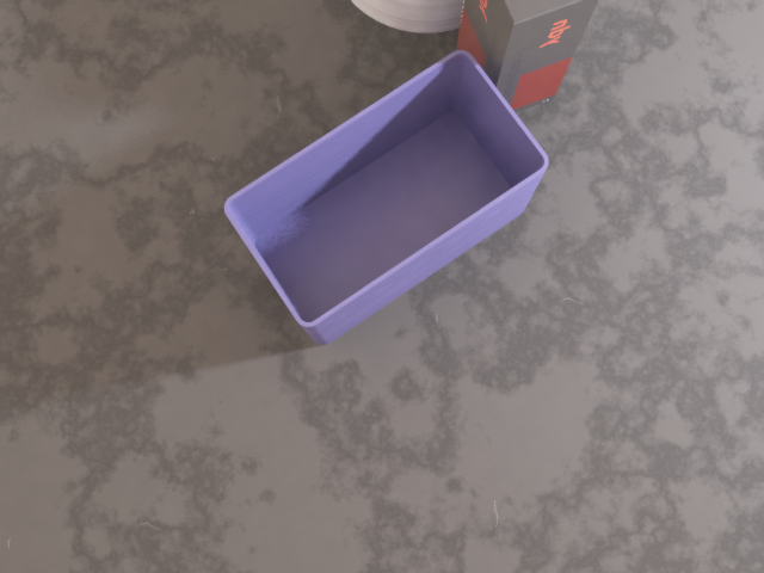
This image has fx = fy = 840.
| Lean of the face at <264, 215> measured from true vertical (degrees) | 0 |
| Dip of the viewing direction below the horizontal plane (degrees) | 80 |
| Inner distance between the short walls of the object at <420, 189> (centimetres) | 14.2 |
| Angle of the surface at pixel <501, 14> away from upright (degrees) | 1 |
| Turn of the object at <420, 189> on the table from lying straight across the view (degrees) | 34 |
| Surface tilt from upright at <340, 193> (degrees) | 89 |
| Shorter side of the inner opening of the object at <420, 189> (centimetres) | 7.2 |
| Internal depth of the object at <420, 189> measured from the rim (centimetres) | 7.6 |
